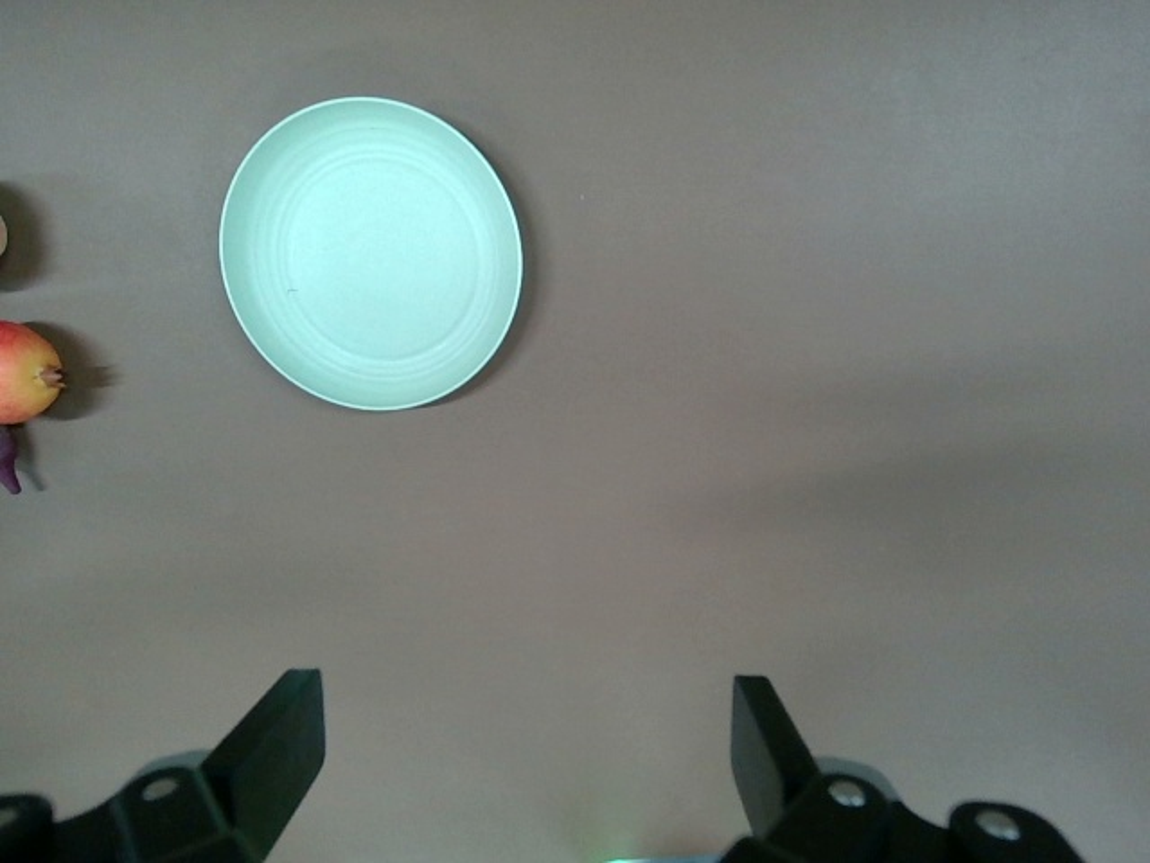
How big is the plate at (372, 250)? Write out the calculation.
True span ~ 22.8 cm
Edges: (371, 97), (371, 409)
Apparent span = 409 - 97 = 312 px
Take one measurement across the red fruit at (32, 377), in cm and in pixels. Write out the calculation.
True span ~ 6.4 cm
Edges: (32, 331), (32, 416)
Apparent span = 416 - 331 = 85 px
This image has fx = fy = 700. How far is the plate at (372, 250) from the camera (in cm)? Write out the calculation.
Depth = focal length * true span / apparent span = 700 * 22.8 / 312 = 51.2 cm
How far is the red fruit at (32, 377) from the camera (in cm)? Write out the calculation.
Depth = focal length * true span / apparent span = 700 * 6.4 / 85 = 52.7 cm
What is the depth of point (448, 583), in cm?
60.2
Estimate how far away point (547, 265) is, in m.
0.538
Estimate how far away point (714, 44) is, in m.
0.499
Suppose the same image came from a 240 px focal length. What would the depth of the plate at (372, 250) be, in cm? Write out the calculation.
Depth = focal length * true span / apparent span = 240 * 22.8 / 312 = 17.5 cm
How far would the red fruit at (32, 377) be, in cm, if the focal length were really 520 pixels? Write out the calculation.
Depth = focal length * true span / apparent span = 520 * 6.4 / 85 = 39.2 cm
